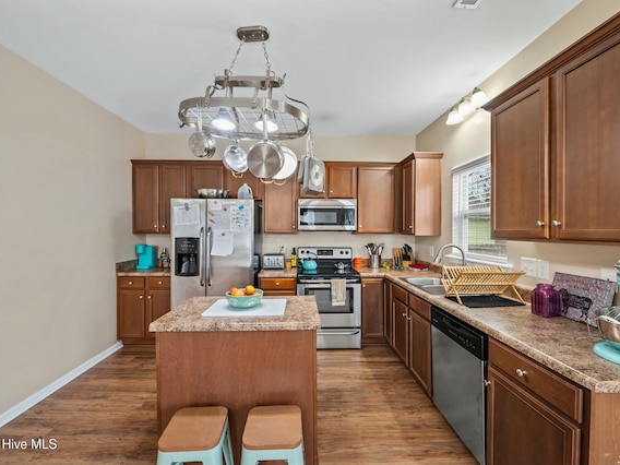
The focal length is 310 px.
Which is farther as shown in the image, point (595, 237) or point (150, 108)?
point (150, 108)

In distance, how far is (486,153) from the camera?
2.69 metres

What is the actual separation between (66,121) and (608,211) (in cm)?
396

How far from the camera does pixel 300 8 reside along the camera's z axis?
6.04 ft

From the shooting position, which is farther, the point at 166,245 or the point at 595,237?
the point at 166,245

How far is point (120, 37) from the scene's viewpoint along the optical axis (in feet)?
6.98

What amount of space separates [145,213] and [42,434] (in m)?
2.47

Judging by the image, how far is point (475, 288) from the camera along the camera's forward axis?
2.23 meters

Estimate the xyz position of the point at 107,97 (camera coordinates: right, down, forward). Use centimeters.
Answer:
(-206, -137, 309)

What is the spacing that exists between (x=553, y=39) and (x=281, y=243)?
334 cm

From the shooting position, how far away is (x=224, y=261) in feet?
11.4

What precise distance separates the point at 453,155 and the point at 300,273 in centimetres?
216

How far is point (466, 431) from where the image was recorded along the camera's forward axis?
1858 mm

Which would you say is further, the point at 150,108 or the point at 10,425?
the point at 150,108

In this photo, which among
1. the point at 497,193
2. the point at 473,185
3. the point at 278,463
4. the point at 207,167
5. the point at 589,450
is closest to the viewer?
the point at 589,450

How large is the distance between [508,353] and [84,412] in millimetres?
2973

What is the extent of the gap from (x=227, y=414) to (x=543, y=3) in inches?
115

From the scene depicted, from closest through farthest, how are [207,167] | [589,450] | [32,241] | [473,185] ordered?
[589,450] < [32,241] < [473,185] < [207,167]

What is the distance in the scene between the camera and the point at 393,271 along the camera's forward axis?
3.92 m

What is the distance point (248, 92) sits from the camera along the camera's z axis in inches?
115

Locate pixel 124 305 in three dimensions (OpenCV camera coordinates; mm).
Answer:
(-2207, 866, 3626)

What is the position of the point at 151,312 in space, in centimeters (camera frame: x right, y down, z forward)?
(-189, 96, 363)

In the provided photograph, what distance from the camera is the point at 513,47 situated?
2.26 m
